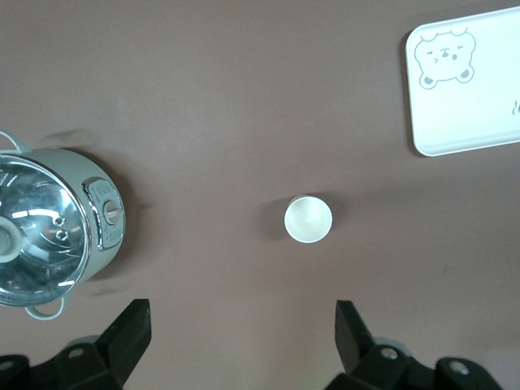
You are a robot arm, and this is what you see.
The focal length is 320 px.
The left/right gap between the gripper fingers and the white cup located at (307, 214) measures 8.9cm to the right.
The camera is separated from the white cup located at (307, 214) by 55.8cm.
